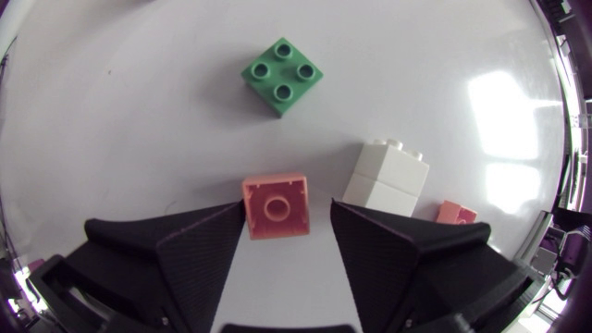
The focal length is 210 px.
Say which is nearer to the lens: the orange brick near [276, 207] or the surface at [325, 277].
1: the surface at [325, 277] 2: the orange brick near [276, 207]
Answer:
2
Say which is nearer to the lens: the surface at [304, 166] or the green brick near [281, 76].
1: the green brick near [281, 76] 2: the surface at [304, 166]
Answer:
1
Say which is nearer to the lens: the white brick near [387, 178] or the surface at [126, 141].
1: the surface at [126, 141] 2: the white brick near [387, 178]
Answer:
2
